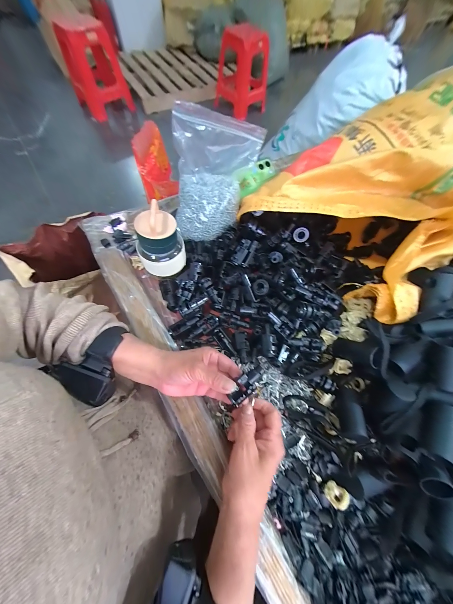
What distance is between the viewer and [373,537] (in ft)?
0.80

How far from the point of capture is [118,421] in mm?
248

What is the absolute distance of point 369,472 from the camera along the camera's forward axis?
0.26 metres

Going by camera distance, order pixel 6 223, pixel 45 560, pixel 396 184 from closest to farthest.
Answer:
pixel 45 560 → pixel 396 184 → pixel 6 223

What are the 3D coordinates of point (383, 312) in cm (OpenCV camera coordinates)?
(25.6, 1.7, 32.0)

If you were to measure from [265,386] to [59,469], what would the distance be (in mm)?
254

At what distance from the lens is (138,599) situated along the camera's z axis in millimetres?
230

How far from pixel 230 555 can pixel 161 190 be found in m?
0.76

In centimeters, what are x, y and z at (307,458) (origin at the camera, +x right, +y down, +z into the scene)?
(11.5, 22.1, 27.7)

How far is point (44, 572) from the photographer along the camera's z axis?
11.9 centimetres

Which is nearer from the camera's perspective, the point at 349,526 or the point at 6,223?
the point at 349,526

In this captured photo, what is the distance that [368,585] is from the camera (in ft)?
0.72

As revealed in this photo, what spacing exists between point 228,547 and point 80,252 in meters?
0.85

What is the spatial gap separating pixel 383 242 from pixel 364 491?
18.42 inches

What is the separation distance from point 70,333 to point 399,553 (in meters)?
0.48

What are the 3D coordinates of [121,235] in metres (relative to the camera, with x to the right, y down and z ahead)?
(-0.207, -0.132, 0.387)

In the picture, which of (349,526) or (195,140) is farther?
(195,140)

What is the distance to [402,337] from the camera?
28.8 centimetres

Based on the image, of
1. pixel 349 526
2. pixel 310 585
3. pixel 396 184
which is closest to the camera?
pixel 310 585

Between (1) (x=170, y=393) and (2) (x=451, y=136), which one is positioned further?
(2) (x=451, y=136)

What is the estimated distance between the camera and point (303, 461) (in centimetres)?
27.6

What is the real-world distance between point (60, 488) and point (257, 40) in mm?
2591

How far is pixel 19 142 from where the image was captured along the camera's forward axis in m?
1.73
